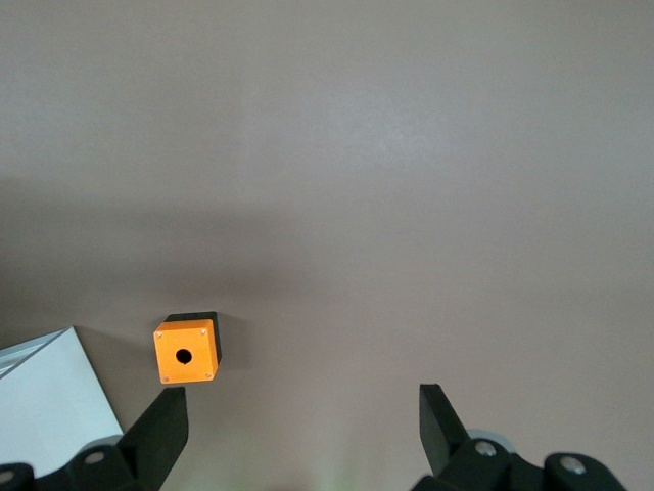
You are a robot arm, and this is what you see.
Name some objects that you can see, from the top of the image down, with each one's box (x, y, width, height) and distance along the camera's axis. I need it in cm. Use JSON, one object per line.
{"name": "orange and black box", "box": [153, 312, 69, 72], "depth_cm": 52.6}
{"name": "white box", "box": [0, 327, 123, 151], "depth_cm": 48.5}

